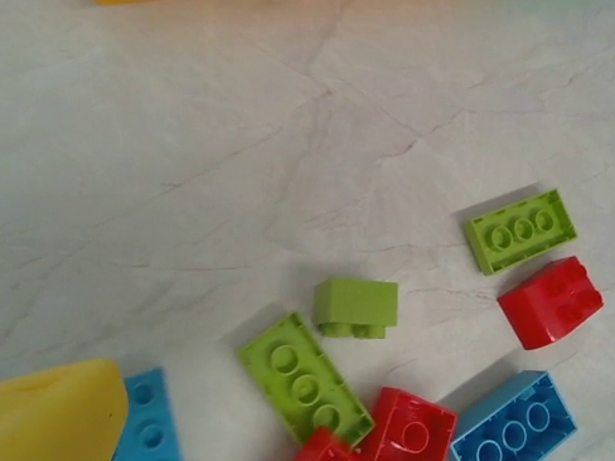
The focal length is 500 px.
**Suppose the blue lego at pixel (507, 432) is dragged straight away from the lime green lego at pixel (286, 360). Which way does it move in the camera's view, left or right?**
right

**Suppose a hand passes sideways just in front of the lens, blocking the lime green lego at pixel (286, 360) later than the red lego at pixel (543, 309). From which side, left or right, did it enter?**
right

**If you push the red lego at pixel (543, 309) sideways from its left side, as seen from the camera, does it move toward the gripper or away from the gripper?**
away from the gripper

